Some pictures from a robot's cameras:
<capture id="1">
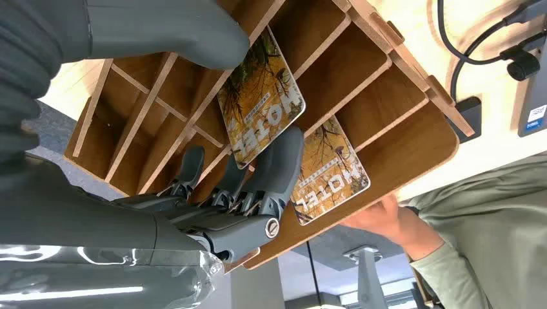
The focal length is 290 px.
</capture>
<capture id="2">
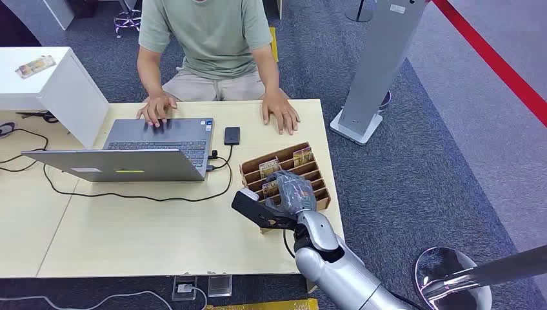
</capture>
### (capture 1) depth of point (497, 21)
roughly 261 mm

